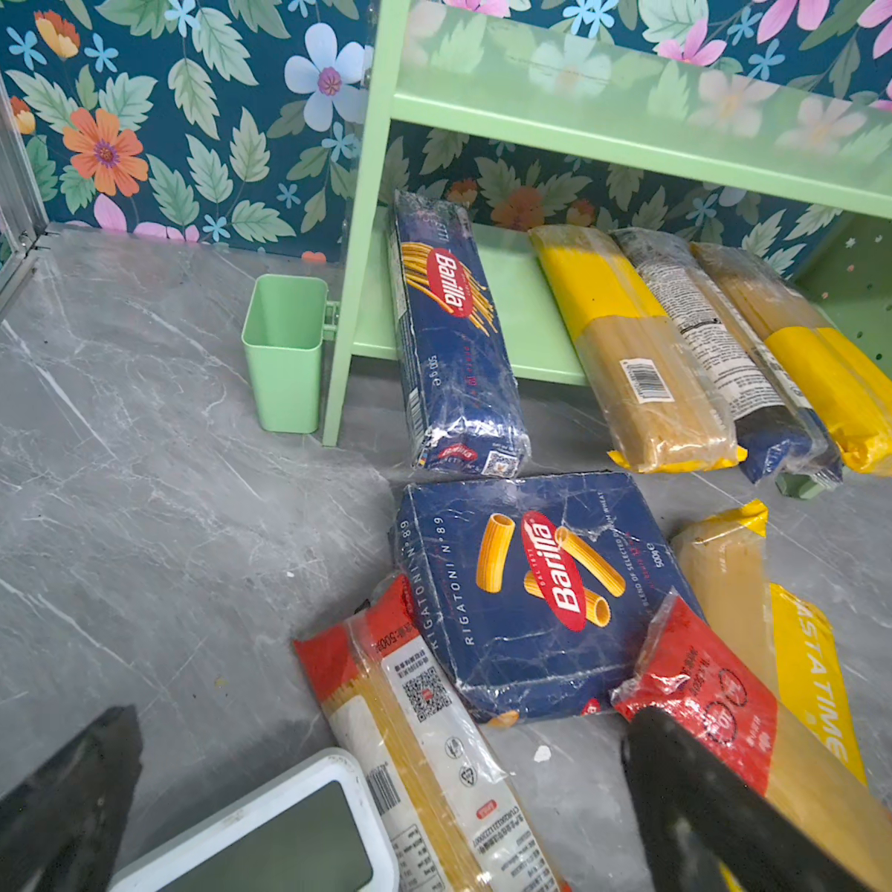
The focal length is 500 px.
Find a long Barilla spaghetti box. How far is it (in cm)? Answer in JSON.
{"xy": [457, 379], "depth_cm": 29.5}
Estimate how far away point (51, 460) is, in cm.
40.8
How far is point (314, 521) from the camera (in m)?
0.415
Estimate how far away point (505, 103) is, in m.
0.266
